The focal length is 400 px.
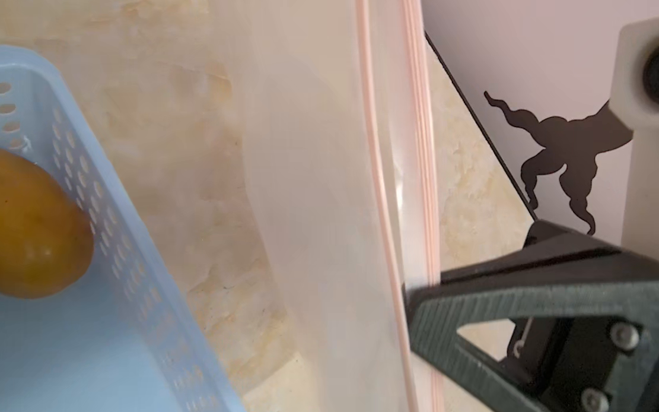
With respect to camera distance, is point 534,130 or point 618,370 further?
point 534,130

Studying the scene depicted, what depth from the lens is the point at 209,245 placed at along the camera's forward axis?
299 mm

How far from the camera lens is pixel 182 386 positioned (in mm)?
230

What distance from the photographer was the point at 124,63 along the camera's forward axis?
1.060ft

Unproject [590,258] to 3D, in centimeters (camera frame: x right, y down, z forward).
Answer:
(8.3, 1.6, 12.2)

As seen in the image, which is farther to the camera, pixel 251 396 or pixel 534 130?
pixel 534 130

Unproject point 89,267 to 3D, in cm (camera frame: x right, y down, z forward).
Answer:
(-14.7, 3.6, 25.3)

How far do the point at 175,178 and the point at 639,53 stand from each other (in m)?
0.28

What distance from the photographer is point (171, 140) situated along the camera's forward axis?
0.32 meters

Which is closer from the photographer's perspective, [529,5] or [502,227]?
[502,227]

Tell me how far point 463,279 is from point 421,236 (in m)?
0.02

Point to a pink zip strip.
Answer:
(381, 192)

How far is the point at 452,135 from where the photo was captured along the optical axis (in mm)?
519

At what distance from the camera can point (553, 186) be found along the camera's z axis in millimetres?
562

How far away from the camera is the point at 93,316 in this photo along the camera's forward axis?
9.62 inches

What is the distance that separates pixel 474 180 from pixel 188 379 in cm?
40.8

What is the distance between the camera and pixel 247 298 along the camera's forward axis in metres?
0.30

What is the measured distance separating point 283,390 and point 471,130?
41.3 centimetres
